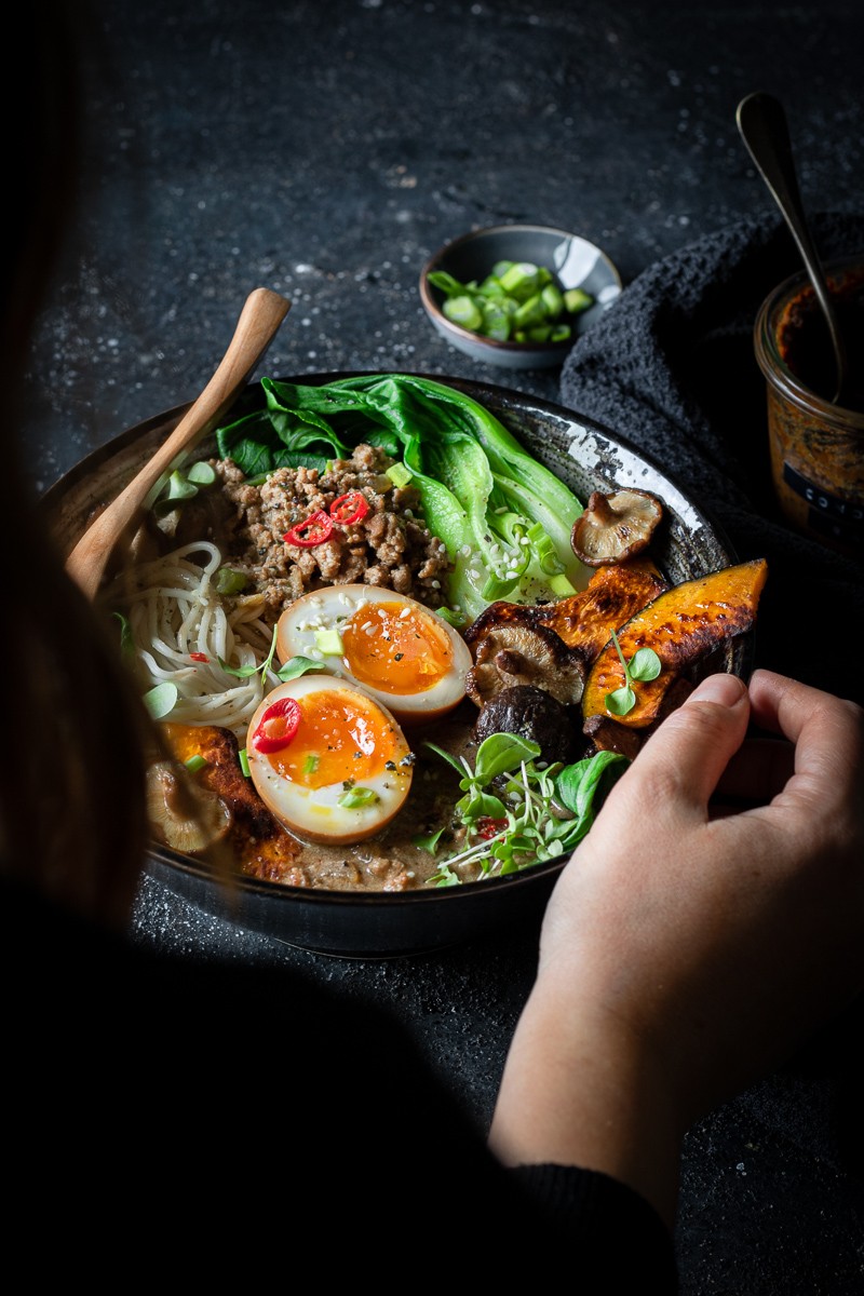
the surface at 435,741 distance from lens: 0.483 m.
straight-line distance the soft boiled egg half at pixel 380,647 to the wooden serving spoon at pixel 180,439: 0.091 m.
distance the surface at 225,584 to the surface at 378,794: 0.098 m.
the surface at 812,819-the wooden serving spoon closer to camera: The surface at 812,819.
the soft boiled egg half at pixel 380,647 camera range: 0.490 m.
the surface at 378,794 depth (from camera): 0.449 m.
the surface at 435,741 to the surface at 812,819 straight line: 0.122 m.
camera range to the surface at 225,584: 0.511 m.
